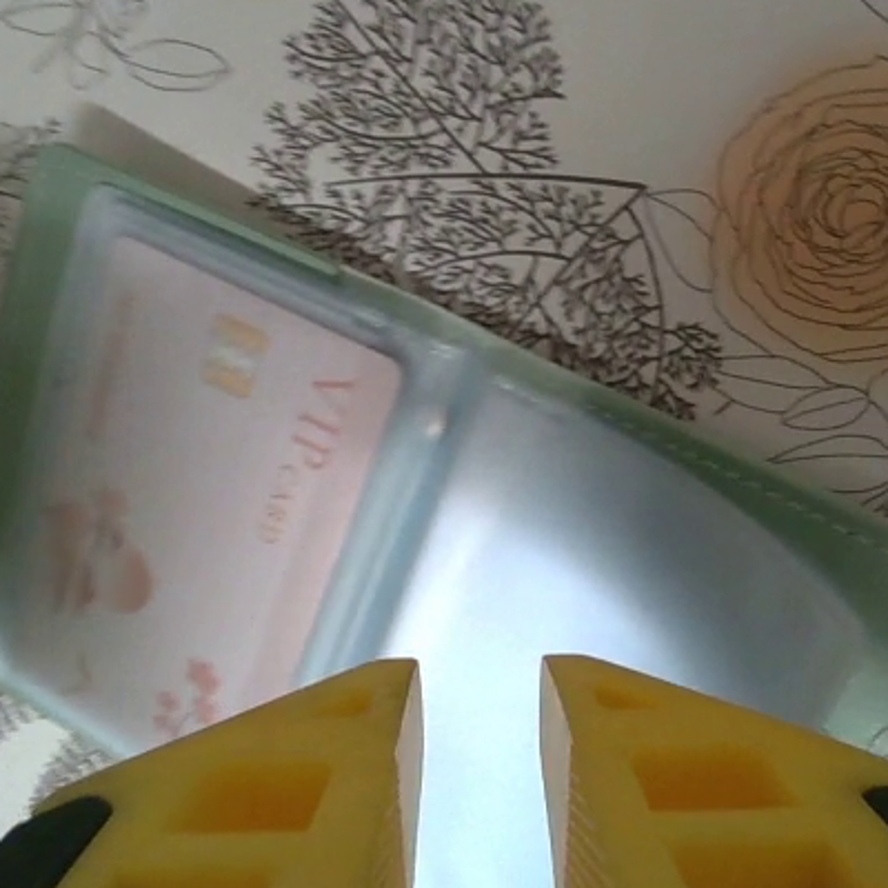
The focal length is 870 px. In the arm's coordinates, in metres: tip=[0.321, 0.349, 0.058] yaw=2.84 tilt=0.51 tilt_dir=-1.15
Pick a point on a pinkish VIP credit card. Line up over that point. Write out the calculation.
Pinkish VIP credit card: at (225, 420)
Where the gripper would land: (570, 585)
Error right in the picture: about -0.059 m
Error up in the picture: about 0.024 m
Picture right, in the arm's axes = (cos(yaw), sin(yaw)) = (cos(2.84), sin(2.84)) = (-0.955, 0.297)
Picture up, in the arm's axes = (-sin(yaw), cos(yaw)) = (-0.297, -0.955)
Move = error right * picture right + error up * picture up = -0.059 * (-0.955, 0.297) + 0.024 * (-0.297, -0.955) = (0.049, -0.040) m
Goal = tip + move = (0.321, 0.349) + (0.049, -0.040) = (0.370, 0.309) m
Distance to move = sqrt(0.049^2 + (-0.040)^2) = 0.063 m
Lined up to begin with (within 0.02 m)? 0.063 >= 0.02, so no
